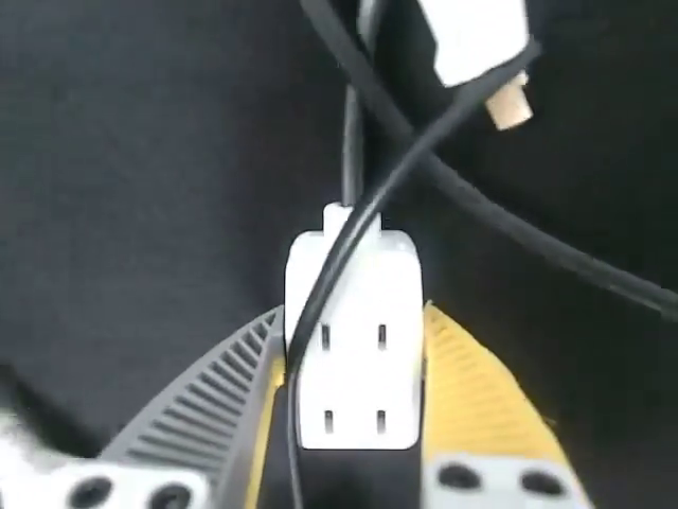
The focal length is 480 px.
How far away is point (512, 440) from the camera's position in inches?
3.13

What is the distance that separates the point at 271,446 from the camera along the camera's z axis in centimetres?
14.0

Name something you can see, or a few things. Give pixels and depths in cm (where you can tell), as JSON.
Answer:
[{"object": "white outlet socket", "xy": [355, 366], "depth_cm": 10.7}, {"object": "white plug", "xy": [478, 38], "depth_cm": 8.1}, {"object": "thin black cord", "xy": [341, 251]}]

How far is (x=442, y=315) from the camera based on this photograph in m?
0.119

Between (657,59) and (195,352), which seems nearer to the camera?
(657,59)

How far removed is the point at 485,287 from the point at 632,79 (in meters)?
0.055

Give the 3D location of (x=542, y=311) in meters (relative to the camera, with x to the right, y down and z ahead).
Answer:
(0.055, 0.016, 0.123)

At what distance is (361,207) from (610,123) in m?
0.060

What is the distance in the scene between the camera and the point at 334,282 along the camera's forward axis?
0.095 metres

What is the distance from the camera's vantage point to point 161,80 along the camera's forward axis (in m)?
0.103

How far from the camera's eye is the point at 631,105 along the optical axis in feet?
0.340

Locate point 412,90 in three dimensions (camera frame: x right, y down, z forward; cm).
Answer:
(1.8, -3.4, 10.3)

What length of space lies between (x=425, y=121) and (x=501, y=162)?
2.0 centimetres

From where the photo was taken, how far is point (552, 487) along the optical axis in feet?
0.235

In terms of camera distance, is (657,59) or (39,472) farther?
(39,472)

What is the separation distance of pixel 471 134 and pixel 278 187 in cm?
4.5

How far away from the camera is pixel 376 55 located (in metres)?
0.100
